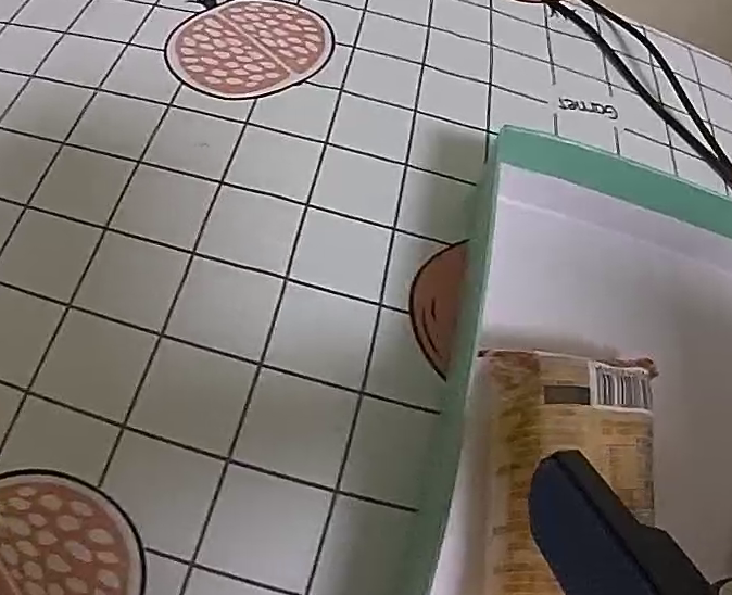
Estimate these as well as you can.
From the camera, the surface at (32, 70) is more distant than the surface at (567, 492) by 12.4 cm.
From the camera, the surface at (79, 201) is more distant than the surface at (196, 491) by 3.7 cm.
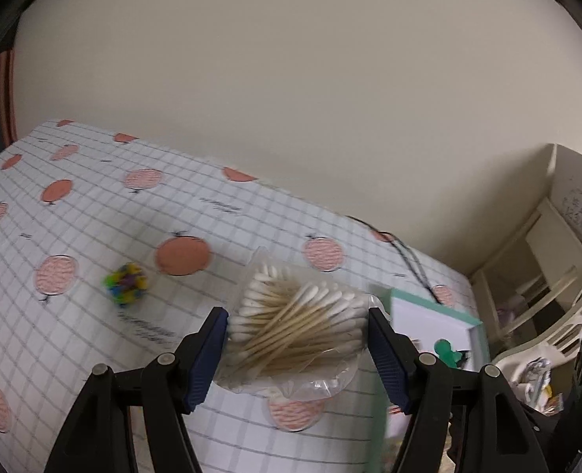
From the camera, the surface at (458, 165) is more distant than the surface at (316, 413) by 18.5 cm.
From the camera, the surface at (242, 199) is more distant than the surface at (417, 394) by 32.6 cm.
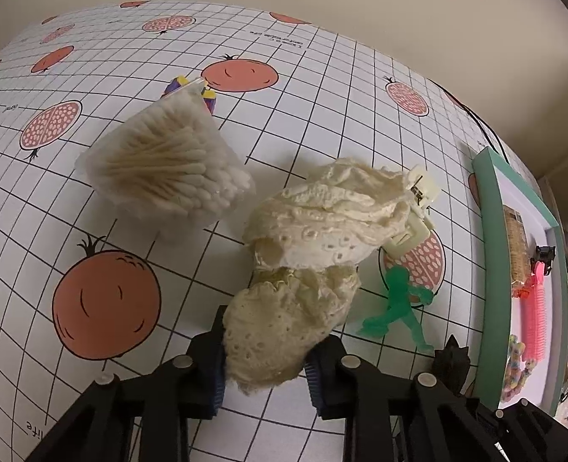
From the camera, the surface at (385, 357) is more distant than the surface at (252, 421) by 3.0 cm.
From the camera, the surface at (259, 200) is more distant than the surface at (298, 275) by 5.9 cm.
